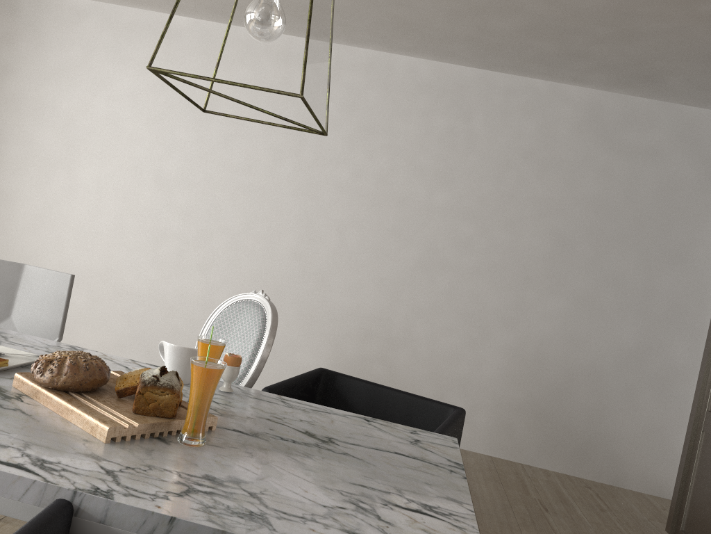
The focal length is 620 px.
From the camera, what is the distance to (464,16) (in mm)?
3207

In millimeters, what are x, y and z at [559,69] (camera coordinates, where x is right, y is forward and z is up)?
(1211, 3647, 1166)

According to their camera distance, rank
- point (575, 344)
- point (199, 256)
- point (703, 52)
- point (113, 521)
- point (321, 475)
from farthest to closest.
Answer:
1. point (199, 256)
2. point (575, 344)
3. point (703, 52)
4. point (321, 475)
5. point (113, 521)

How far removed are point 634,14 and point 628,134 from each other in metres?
1.13

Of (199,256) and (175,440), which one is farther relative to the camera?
(199,256)

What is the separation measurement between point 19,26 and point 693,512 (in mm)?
4901

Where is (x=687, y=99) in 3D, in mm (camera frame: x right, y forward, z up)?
(1979, 3676, 1001)

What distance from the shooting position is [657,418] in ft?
12.3

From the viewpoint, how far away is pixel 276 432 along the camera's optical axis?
1386 mm

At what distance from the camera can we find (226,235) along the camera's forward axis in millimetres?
4063

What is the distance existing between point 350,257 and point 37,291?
6.83 feet

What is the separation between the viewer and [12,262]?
2228 millimetres

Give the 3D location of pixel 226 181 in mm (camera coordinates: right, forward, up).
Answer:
(-856, 4072, 562)

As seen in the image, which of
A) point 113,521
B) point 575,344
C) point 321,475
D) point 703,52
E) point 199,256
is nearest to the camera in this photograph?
point 113,521

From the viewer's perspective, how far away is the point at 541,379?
3834mm

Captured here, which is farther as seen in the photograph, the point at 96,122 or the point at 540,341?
the point at 96,122

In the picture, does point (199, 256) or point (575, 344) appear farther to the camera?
point (199, 256)

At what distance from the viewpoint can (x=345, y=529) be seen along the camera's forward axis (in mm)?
960

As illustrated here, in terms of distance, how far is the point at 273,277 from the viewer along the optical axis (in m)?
4.02

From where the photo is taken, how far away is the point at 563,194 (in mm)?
3844

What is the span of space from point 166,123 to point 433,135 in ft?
5.82

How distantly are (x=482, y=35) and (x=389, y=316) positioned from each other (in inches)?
68.8

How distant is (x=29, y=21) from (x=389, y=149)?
2.65m
